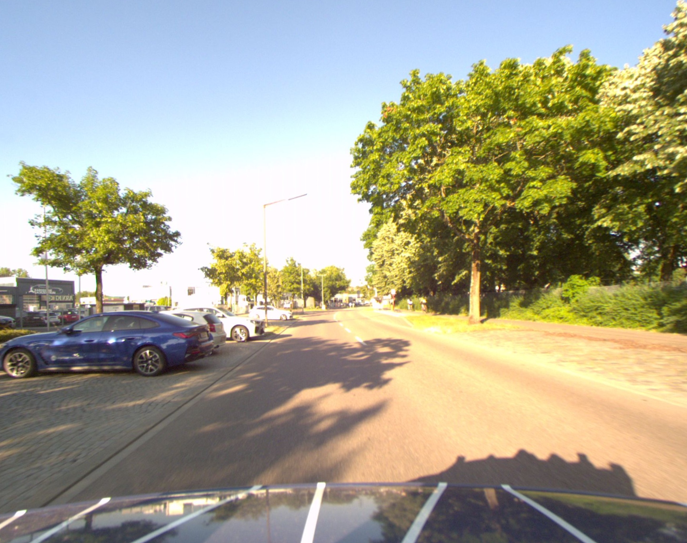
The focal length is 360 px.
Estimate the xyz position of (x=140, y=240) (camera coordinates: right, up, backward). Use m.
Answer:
(-9.32, 1.38, -15.99)

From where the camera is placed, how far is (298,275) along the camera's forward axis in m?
59.6

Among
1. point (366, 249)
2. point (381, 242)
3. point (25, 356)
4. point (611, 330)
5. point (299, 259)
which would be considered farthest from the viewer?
point (366, 249)

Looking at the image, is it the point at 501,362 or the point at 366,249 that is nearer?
the point at 501,362

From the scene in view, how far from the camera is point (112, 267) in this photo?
16.3m

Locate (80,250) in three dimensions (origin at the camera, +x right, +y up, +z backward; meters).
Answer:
(-11.61, 0.88, -15.22)

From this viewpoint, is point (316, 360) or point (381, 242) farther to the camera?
point (381, 242)

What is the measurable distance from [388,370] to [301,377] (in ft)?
7.34

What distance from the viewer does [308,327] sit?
24.3m

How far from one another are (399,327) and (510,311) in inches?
288

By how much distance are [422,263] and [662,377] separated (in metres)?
27.3

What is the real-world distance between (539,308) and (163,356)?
20.7 m

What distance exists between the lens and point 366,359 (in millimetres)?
10692

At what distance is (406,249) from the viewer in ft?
115

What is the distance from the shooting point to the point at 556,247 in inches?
927

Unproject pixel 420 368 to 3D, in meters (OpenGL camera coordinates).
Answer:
(1.94, -2.51, -9.12)

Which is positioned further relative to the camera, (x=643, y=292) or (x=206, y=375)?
(x=643, y=292)

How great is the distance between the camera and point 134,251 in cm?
1578

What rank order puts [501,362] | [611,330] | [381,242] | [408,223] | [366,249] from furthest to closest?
[366,249] > [381,242] > [408,223] > [611,330] > [501,362]

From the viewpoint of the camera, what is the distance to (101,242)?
14.7 m

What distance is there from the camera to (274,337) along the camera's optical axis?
57.9 ft

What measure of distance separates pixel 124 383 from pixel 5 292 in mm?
84431

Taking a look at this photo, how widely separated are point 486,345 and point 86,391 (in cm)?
1266
